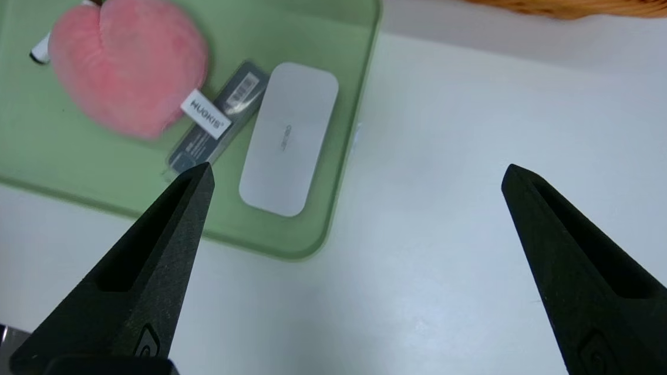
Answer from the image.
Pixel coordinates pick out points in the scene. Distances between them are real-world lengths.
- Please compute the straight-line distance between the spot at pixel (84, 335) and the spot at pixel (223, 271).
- The actual distance between the spot at pixel (84, 335) and the spot at pixel (223, 271) is close to 31.1 cm.
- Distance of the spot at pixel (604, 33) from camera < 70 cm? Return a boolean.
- True
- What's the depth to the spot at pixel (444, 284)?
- The camera sees the spot at pixel (444, 284) at a depth of 34.6 cm.
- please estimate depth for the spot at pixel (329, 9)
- Along the camera's viewing axis, the spot at pixel (329, 9) is 35.8 cm out.
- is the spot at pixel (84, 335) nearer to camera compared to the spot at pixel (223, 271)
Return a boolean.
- True
